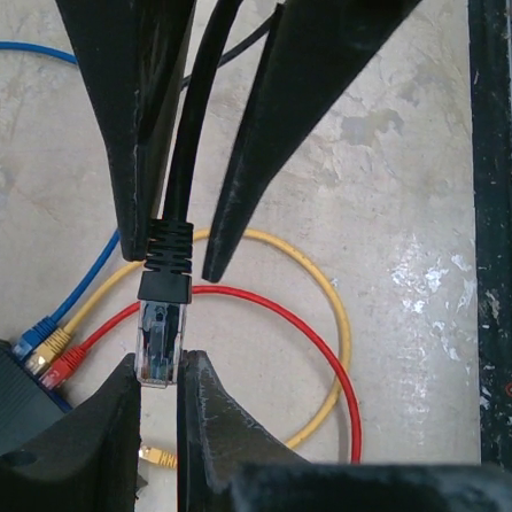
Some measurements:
Q: which way should the gripper go, right or left, to line up with the yellow plug at pixel (46, 353)?
A: left
Q: In the direction the gripper is pointing, would moving 20 centimeters take the fingertips beyond the yellow plug at pixel (46, 353)?
A: yes
